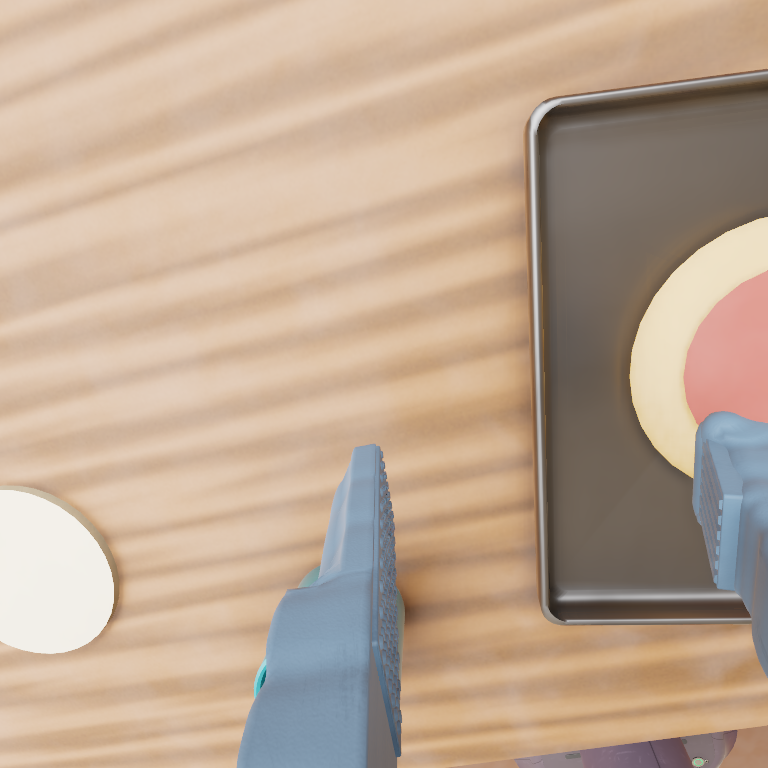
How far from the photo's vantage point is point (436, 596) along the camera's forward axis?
0.271m

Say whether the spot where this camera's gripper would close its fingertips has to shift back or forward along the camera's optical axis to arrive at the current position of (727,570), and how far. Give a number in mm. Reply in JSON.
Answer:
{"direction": "back", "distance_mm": 53}

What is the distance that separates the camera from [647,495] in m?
0.241

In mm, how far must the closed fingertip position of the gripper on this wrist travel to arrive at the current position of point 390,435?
52

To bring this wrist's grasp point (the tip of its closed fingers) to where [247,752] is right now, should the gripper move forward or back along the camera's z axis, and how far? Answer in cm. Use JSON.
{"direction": "back", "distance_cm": 11.0}

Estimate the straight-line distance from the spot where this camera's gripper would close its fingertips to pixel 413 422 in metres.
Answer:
0.053

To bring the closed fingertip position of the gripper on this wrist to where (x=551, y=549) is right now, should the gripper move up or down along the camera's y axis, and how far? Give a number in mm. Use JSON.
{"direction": "down", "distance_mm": 39}

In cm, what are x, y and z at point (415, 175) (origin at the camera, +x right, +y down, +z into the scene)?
(1.3, -8.4, 21.9)

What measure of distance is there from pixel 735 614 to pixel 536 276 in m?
0.175

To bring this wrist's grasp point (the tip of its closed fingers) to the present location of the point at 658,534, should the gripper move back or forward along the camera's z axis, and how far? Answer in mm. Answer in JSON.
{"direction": "forward", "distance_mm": 45}

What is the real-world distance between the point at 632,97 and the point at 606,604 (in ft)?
0.696

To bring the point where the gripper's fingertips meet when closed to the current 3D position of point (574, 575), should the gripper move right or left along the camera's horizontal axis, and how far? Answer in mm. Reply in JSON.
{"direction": "right", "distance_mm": 87}

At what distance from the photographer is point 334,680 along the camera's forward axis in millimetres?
101

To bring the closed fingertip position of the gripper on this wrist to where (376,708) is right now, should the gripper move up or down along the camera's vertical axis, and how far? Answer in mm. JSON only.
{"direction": "down", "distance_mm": 25}

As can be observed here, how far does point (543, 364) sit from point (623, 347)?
0.037m

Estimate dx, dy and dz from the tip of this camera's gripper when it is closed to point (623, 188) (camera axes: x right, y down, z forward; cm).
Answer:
(9.0, -11.2, 0.8)

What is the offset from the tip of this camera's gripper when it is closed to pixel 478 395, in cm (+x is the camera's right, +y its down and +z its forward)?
(4.0, -3.2, 4.1)

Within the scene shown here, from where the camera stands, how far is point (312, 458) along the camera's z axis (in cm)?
25.8

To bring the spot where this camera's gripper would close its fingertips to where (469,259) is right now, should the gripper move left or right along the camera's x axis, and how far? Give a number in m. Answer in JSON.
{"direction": "right", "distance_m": 0.034}

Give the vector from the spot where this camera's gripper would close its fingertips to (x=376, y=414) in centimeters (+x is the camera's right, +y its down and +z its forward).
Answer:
(-0.5, -2.3, 4.8)
